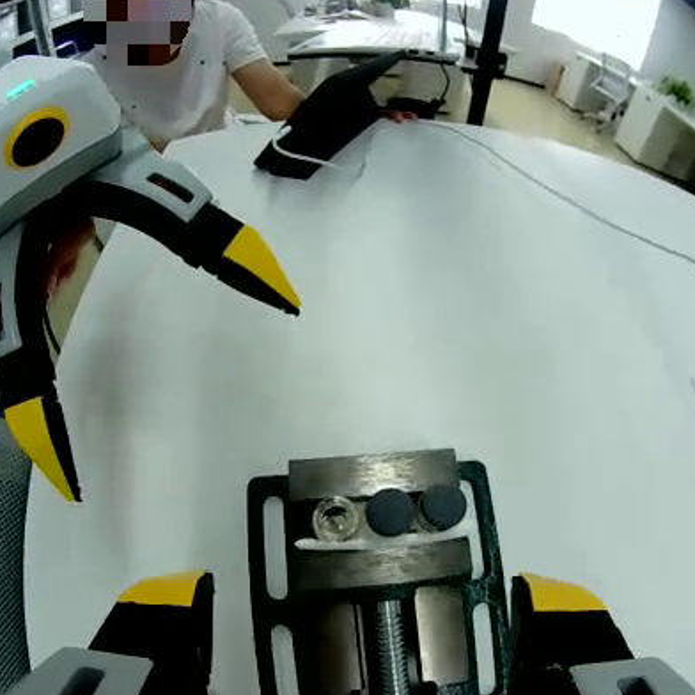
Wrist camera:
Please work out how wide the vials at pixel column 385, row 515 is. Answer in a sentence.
That'd be about 18 millimetres.
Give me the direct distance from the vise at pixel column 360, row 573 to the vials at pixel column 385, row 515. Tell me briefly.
About 32 millimetres, straight-line.
